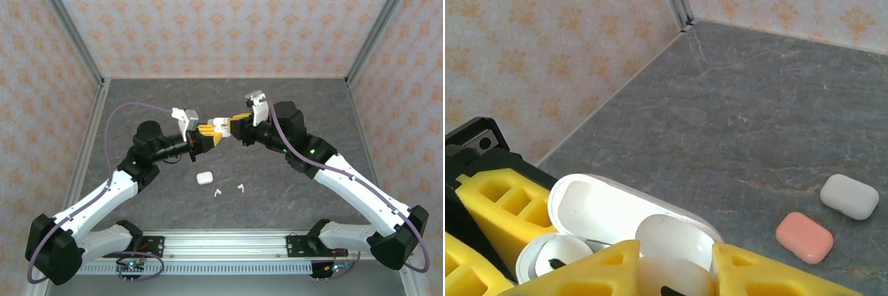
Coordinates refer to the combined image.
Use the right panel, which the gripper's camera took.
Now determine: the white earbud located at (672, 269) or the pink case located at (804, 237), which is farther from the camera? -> the pink case
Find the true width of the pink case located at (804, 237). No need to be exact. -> about 4 cm
